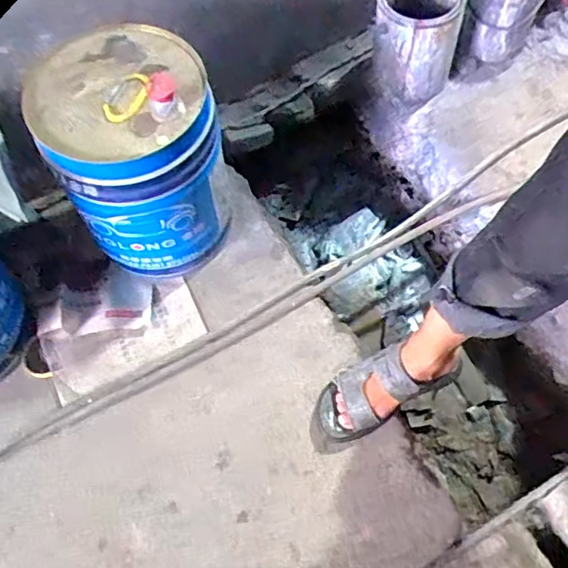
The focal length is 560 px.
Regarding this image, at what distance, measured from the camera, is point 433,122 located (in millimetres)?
1199

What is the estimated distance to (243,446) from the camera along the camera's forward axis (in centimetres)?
92.1

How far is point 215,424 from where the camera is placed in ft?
3.089

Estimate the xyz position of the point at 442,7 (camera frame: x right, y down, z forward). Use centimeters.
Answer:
(30.7, -53.5, 109.4)

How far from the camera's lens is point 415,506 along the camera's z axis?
876 mm

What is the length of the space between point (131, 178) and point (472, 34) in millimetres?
821

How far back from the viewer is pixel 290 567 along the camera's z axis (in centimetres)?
83.2

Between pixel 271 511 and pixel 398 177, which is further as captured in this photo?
pixel 398 177

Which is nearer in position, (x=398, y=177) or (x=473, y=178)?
(x=473, y=178)

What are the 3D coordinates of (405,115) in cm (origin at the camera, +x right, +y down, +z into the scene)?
(26.0, -36.0, 121.1)

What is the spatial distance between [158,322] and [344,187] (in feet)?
2.030

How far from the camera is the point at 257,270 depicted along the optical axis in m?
1.077

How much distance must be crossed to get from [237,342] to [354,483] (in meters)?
0.307

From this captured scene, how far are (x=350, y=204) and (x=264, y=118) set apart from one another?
0.320 m

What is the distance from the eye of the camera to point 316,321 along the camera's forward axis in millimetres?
1022

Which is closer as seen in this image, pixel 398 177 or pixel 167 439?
pixel 167 439

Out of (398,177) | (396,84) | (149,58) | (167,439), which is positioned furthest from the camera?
(398,177)

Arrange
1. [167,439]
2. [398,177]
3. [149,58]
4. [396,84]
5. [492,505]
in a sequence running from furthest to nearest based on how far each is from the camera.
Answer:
[398,177] > [396,84] > [492,505] > [167,439] > [149,58]

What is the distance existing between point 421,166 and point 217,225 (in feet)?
1.575

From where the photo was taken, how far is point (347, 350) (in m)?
0.994

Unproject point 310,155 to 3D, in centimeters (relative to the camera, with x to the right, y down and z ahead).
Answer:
(6.2, -30.5, 134.4)

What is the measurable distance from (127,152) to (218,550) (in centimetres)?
60.0

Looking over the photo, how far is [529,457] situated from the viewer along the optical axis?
3.585ft
